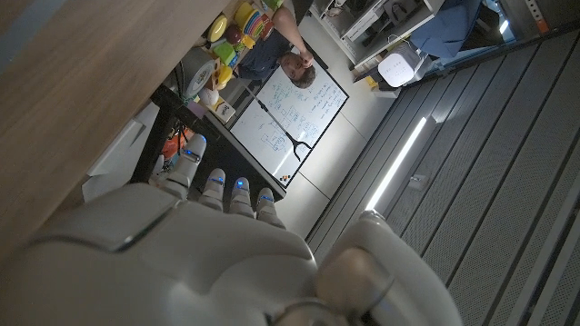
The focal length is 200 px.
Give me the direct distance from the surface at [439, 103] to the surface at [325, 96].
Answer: The distance is about 3.6 feet.
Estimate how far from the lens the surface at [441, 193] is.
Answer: Roughly 4.8 feet from the viewpoint.
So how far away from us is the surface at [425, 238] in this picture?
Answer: About 4.5 feet from the camera.
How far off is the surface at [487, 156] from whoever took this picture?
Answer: It's roughly 4.5 feet from the lens.
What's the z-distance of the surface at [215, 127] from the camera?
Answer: Approximately 2.1 feet.
